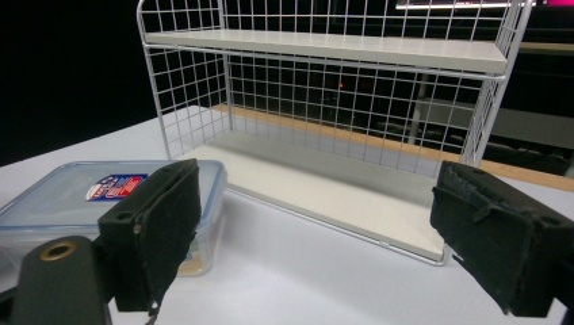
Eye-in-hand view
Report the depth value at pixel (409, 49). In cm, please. about 26.7 cm
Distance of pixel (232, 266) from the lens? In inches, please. about 11.6 in
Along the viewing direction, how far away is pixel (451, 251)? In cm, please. about 30.6 cm
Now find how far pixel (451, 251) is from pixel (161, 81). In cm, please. about 88.4 cm
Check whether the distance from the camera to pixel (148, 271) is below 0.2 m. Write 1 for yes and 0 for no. 1
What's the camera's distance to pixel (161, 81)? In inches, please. about 35.5 in
